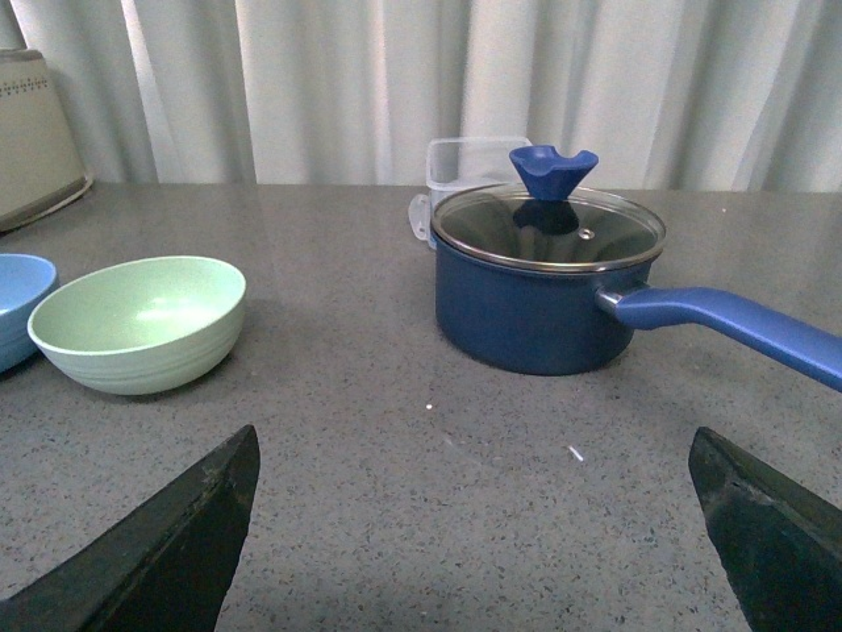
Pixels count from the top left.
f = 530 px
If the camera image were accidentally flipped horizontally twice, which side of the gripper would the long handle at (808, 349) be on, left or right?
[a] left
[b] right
b
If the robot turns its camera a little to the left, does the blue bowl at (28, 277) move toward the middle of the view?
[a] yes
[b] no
a
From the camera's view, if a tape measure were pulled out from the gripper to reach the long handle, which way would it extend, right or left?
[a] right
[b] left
a
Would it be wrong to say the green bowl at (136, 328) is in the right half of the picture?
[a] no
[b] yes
b
